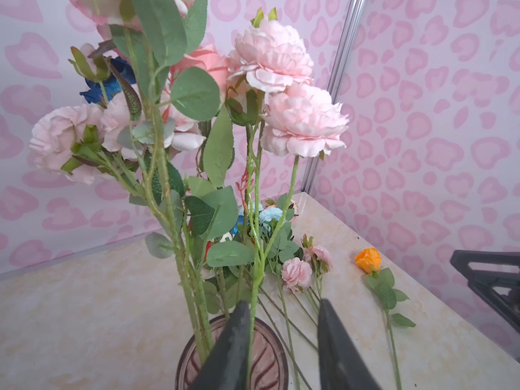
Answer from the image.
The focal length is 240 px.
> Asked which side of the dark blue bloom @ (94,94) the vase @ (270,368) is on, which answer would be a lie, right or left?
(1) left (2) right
1
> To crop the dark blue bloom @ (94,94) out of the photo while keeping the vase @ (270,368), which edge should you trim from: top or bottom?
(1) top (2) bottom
1
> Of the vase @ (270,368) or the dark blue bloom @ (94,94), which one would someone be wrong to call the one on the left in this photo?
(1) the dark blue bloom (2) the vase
2
